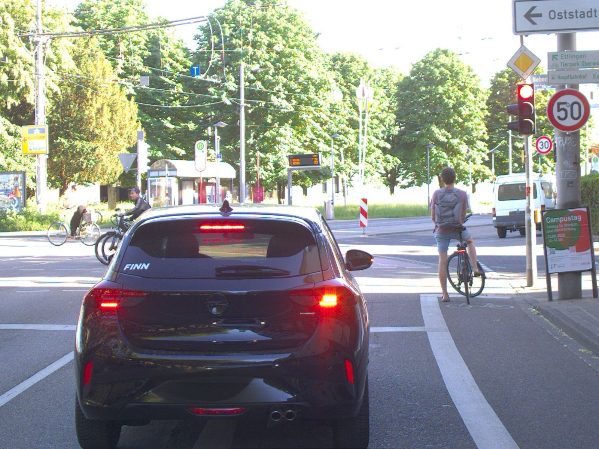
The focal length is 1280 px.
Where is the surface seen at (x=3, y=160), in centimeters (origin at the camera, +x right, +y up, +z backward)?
(-1402, 302, -6071)

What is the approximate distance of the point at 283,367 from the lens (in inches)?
265

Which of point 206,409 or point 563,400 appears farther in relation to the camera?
point 563,400

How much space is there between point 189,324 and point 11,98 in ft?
179

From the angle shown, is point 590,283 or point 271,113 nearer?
point 590,283

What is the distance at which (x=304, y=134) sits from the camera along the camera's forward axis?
77.4 m

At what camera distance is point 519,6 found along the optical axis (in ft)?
57.3

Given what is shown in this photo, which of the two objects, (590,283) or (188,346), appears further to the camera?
(590,283)

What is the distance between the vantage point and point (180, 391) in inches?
273

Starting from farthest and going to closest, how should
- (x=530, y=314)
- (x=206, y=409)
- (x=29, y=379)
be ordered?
(x=530, y=314), (x=29, y=379), (x=206, y=409)

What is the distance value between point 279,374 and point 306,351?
0.19 m

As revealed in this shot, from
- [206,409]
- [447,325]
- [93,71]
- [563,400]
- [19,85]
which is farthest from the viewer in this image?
[93,71]

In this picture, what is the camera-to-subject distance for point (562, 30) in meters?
17.4

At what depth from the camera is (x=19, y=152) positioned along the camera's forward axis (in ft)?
204

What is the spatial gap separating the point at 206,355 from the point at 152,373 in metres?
0.33

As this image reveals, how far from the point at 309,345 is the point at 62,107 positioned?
2253 inches

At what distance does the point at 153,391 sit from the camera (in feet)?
22.6

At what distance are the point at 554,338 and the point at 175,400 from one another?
24.6ft

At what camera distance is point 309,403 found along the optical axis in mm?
6911

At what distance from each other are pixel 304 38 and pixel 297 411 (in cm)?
7030

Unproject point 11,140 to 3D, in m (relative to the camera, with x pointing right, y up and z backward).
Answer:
(-13.81, 4.02, -61.44)

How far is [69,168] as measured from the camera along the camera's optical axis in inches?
2547

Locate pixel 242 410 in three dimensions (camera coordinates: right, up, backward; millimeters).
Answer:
(-305, -987, -6859)
